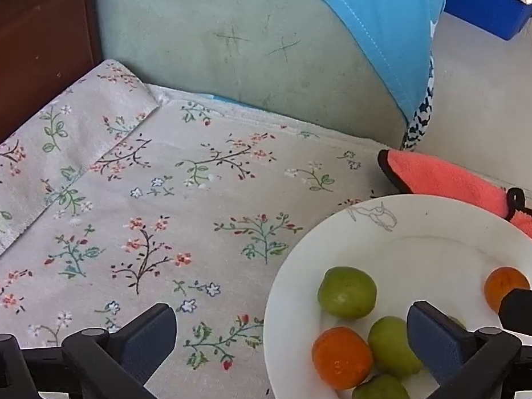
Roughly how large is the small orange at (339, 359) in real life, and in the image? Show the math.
Actual size ~ 2.8 cm
Endpoints: (321, 378), (361, 338)
Size in pixels = sqrt((361 - 321)**2 + (378 - 338)**2) = 57 px
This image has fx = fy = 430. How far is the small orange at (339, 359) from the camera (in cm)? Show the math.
Distance = focal length * actual size / size in pixels = 430 * 2.8 / 57 = 21.1 cm
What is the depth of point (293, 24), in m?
0.326
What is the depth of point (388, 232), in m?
0.279
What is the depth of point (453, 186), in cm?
30.6
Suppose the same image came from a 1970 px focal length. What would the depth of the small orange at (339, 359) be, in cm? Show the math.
Distance = focal length * actual size / size in pixels = 1970 * 2.8 / 57 = 96.8 cm
